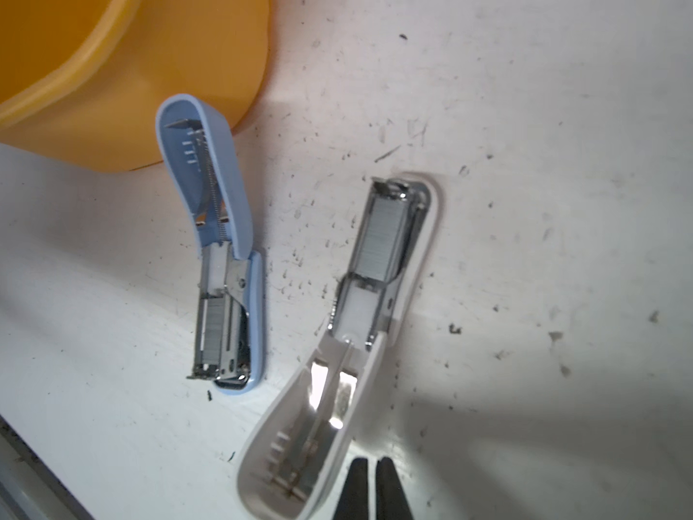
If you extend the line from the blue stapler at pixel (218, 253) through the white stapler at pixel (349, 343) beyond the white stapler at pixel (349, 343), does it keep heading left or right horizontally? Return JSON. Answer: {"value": "right"}
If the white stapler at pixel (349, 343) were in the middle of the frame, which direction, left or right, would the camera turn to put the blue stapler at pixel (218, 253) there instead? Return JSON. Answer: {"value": "left"}
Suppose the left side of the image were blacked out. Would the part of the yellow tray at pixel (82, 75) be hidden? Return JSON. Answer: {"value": "yes"}
